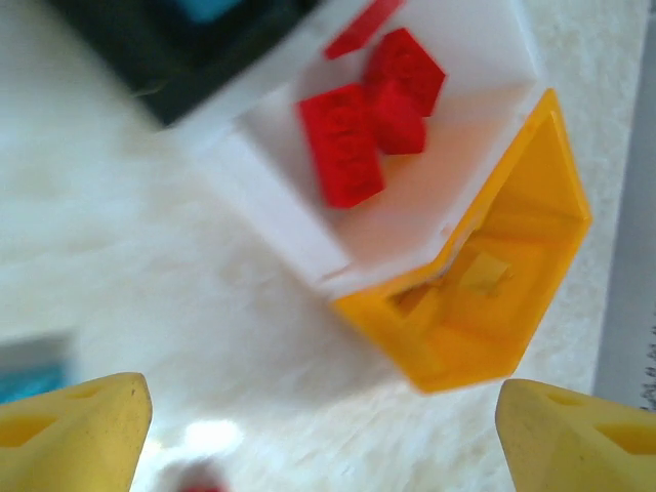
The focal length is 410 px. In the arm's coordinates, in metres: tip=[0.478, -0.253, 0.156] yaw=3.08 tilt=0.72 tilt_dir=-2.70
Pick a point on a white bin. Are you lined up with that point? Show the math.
White bin: at (268, 201)
Going straight down, the gripper lands at: (157, 288)
Error right in the image: about 0.040 m
Error up in the image: about 0.044 m
Image right, in the arm's axes = (cos(yaw), sin(yaw)) = (cos(3.08), sin(3.08)) = (-0.998, 0.062)
Image up, in the arm's axes = (-sin(yaw), cos(yaw)) = (-0.062, -0.998)
Move = error right * image right + error up * image up = 0.040 * (-0.998, 0.062) + 0.044 * (-0.062, -0.998) = (-0.043, -0.041) m
Target = tip + move = (0.478, -0.253) + (-0.043, -0.041) = (0.435, -0.294) m
Length of the move = sqrt((-0.043)^2 + (-0.041)^2) = 0.059 m
Lined up (within 0.02 m)? 0.059 >= 0.02, so no
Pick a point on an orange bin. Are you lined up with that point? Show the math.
Orange bin: at (518, 271)
Going straight down, the gripper lands at: (157, 288)
Error right in the image: about 0.238 m
Error up in the image: about -0.007 m (measured in the arm's xy plane; from this camera angle, the point appears above the landing spot)
Image right, in the arm's axes = (cos(yaw), sin(yaw)) = (cos(3.08), sin(3.08)) = (-0.998, 0.062)
Image up, in the arm's axes = (-sin(yaw), cos(yaw)) = (-0.062, -0.998)
Move = error right * image right + error up * image up = 0.238 * (-0.998, 0.062) + (-0.007) * (-0.062, -0.998) = (-0.237, 0.022) m
Target = tip + move = (0.478, -0.253) + (-0.237, 0.022) = (0.241, -0.231) m
Length of the move = sqrt((-0.237)^2 + 0.022^2) = 0.238 m
Lined up (within 0.02 m)? 0.238 >= 0.02, so no
